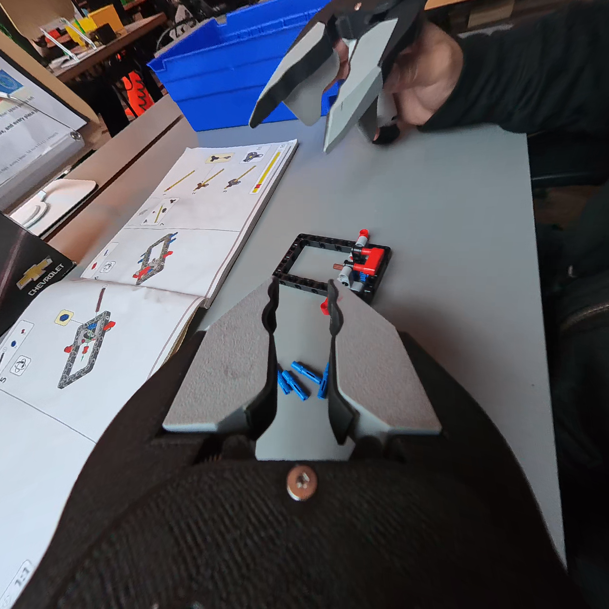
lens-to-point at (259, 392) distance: 72 millimetres
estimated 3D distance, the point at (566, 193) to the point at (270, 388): 1313 millimetres
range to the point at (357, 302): 110 millimetres
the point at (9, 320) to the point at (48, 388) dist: 137 millimetres
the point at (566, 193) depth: 900 millimetres
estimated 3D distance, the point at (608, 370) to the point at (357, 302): 142 millimetres
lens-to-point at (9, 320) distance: 283 millimetres
